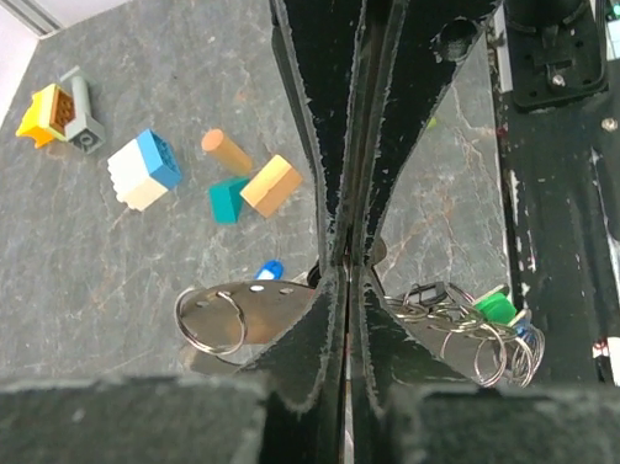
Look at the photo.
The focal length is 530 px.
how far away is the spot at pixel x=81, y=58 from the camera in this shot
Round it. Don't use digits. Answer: thirty-one inches
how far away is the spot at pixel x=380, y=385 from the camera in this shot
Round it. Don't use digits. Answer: three inches
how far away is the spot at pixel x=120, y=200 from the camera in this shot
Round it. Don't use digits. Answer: twenty-two inches
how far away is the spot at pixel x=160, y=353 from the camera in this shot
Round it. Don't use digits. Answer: nineteen inches
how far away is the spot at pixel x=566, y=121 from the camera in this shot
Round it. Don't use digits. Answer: fifteen inches
